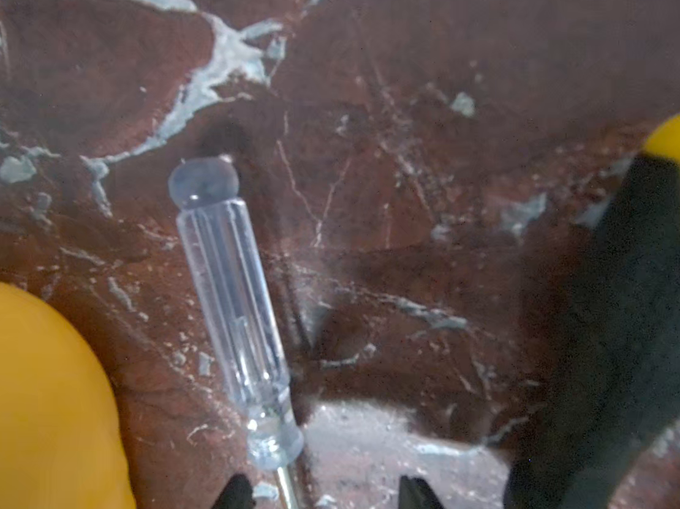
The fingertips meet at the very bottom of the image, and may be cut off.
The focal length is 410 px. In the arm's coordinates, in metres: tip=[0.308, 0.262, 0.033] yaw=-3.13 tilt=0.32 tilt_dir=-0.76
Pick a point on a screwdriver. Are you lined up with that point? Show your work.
Screwdriver: pixel (669, 291)
Where the gripper would land: (342, 436)
Gap right in the picture ~ 0.058 m
Gap up in the picture ~ 0.053 m
Picture right, in the arm's axes = (cos(yaw), sin(yaw)) = (cos(-3.13), sin(-3.13)) = (-1.000, -0.012)
Picture up, in the arm's axes = (-sin(yaw), cos(yaw)) = (0.012, -1.000)
Move = gap right * picture right + gap up * picture up = 0.058 * (-1.000, -0.012) + 0.053 * (0.012, -1.000) = (-0.057, -0.054) m
Goal = tip + move = (0.308, 0.262) + (-0.057, -0.054) = (0.251, 0.208) m
Distance to move = sqrt((-0.057)**2 + (-0.054)**2) = 0.079 m
Lined up (within 0.02 m)? 0.079 >= 0.02, so no
